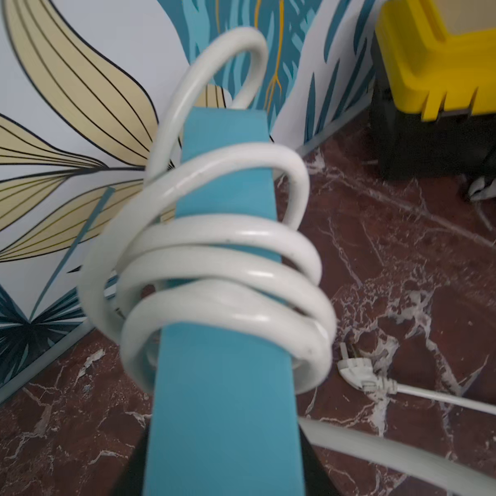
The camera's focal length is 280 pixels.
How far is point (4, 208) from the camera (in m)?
0.285
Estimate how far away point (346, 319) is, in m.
0.346
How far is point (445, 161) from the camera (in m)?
0.368
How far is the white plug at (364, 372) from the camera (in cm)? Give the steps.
Physical span ≈ 3.3 cm
Opposite edges: (355, 387), (371, 362)
Apparent span = √((371 - 355)² + (387 - 362)²) = 30 px
Distance = focal length · physical span / apparent span = 280 · 3.3 / 30 = 30.8 cm
